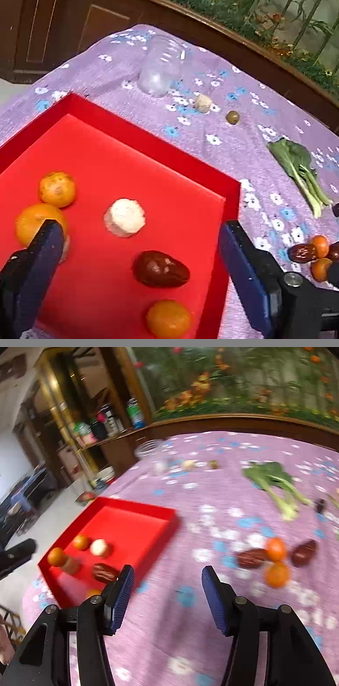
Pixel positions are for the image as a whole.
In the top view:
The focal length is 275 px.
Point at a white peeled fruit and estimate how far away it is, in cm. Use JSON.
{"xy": [125, 217], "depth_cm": 23.4}
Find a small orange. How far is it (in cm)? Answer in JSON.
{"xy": [169, 318], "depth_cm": 17.6}
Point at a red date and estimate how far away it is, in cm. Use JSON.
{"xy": [161, 269], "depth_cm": 20.3}
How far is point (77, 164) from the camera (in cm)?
28.6
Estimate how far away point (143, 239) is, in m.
0.251
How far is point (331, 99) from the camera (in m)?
1.231
